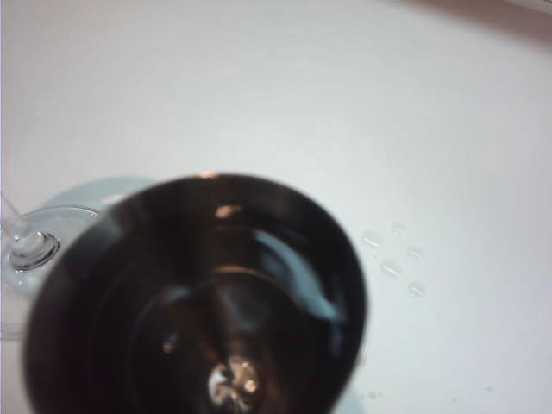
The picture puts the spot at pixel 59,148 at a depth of 24.6 centimeters.
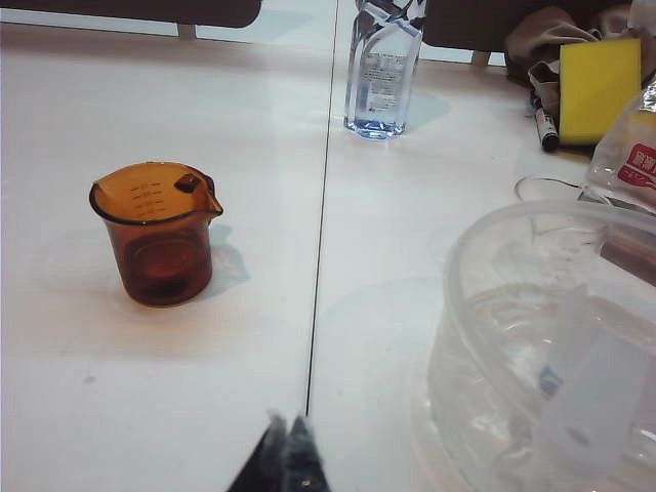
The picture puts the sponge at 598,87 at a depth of 44.1 centimeters.
